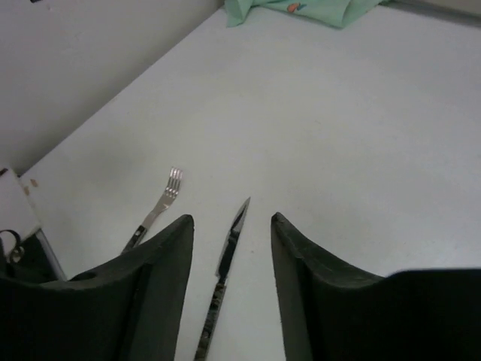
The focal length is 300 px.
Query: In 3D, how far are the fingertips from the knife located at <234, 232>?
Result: The knife located at <234, 232> is 244 mm away.
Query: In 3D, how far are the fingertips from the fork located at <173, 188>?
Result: The fork located at <173, 188> is 320 mm away.
